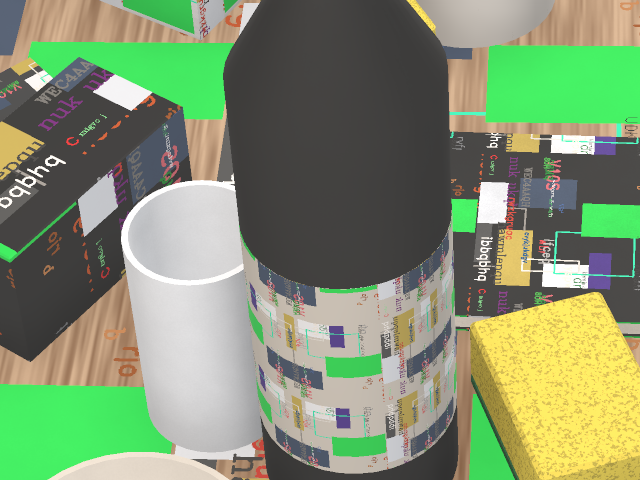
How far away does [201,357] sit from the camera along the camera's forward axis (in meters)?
1.104

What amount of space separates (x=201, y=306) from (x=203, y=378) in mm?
46

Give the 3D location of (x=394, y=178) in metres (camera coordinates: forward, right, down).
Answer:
(0.968, 0.029, -0.024)

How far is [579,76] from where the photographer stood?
1.318 meters

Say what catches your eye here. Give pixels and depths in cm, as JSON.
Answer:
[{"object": "mug", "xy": [193, 316], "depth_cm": 108.6}]

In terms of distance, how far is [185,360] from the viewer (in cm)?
110.7

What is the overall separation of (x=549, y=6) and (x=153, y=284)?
1.202 feet

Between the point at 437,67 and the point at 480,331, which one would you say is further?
the point at 480,331

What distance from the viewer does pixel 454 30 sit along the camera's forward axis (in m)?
1.332

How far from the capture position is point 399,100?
0.951 m

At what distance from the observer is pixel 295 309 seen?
40.13 inches

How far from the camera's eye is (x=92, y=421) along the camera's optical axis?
3.830 feet

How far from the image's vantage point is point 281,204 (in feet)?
3.212

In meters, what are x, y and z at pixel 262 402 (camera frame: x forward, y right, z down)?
(1.094, -0.025, 0.071)

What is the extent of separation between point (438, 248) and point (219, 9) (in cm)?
38.0

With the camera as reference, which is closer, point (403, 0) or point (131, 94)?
point (403, 0)

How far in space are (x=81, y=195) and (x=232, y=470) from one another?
148 mm
